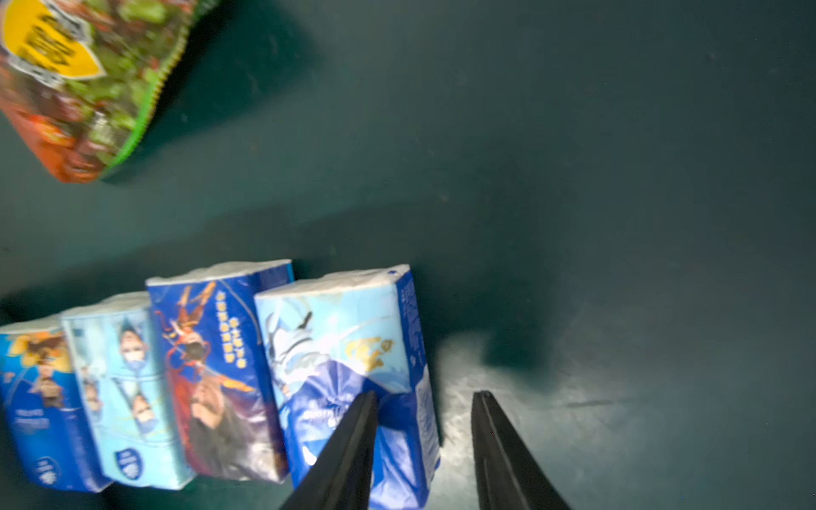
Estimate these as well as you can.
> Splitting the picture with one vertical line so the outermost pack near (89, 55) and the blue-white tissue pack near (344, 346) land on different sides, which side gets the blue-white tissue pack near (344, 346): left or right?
right
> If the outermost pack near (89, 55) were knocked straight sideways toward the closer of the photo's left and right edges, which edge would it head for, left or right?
left
